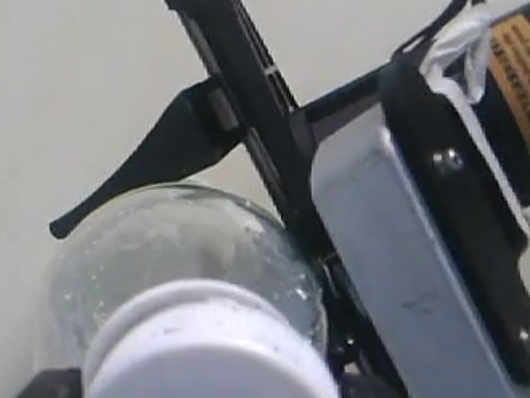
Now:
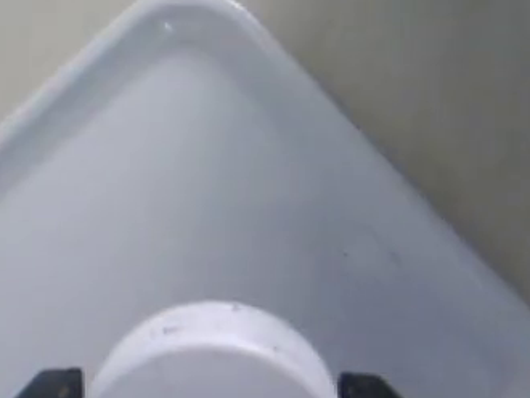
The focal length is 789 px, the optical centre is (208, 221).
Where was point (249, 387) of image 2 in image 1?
moved
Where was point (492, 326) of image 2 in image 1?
out of view
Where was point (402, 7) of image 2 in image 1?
out of view
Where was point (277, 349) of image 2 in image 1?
moved
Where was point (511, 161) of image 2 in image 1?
out of view
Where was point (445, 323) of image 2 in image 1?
out of view
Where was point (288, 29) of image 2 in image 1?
out of view
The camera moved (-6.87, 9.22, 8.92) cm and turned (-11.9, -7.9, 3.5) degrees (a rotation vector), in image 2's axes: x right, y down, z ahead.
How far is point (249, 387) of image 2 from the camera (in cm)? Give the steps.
In image 1: it moved, so can't triangulate
Depth ≈ 10.2 cm
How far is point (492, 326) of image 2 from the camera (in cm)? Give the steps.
In image 1: out of view, so can't triangulate
Depth ≈ 25.9 cm
